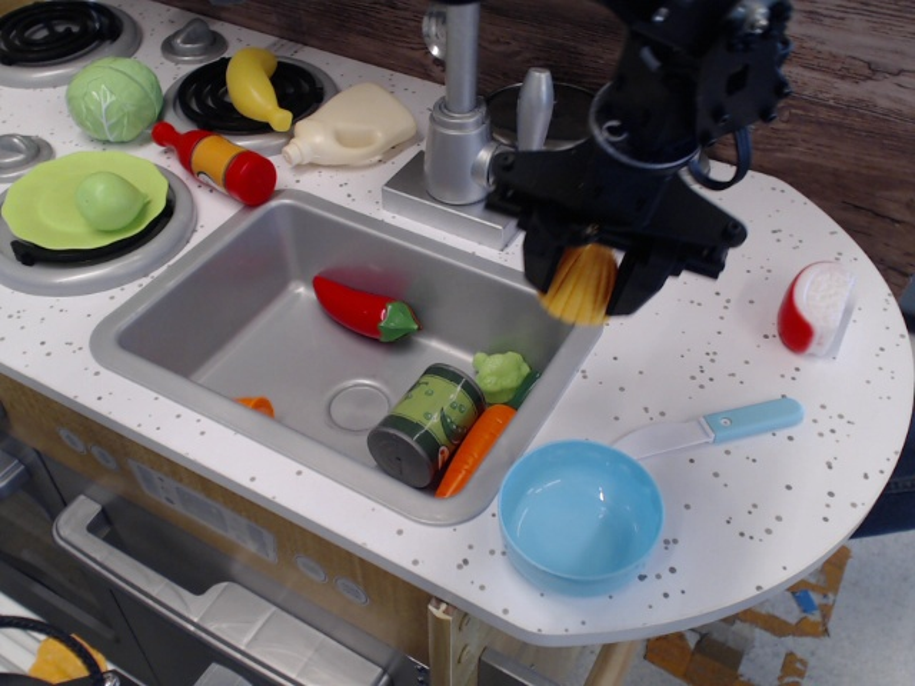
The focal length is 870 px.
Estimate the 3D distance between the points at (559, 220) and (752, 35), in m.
0.13
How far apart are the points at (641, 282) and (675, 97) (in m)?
0.11
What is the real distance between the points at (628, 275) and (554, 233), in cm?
4.4
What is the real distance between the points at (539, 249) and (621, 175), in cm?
5.9
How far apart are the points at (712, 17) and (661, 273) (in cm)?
13.1
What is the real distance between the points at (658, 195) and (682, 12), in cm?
9.5
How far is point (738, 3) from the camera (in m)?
0.23
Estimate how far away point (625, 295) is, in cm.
37.3
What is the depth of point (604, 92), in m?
0.30
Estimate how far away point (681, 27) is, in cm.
23.4
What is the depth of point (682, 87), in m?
0.26
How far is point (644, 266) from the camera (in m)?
0.35
